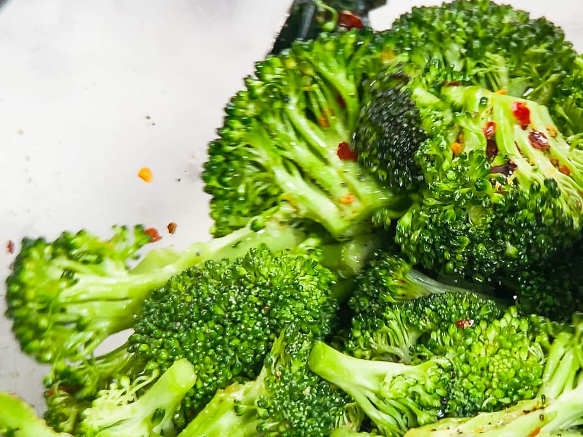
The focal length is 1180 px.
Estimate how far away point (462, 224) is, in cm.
26.0
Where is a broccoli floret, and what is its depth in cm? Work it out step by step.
Location: (104, 283)
Edges: (8, 315), (295, 229)
Size in pixels = √((295 − 8)² + (315 − 229)²) = 300 px
True size ≈ 7.2 cm
Distance = focal length × true size ÷ size in pixels = 1180 × 7.2 ÷ 300 = 28.3 cm
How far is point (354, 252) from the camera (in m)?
0.30
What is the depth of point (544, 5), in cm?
34.5
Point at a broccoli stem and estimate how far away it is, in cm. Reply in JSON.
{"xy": [505, 435], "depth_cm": 24.1}
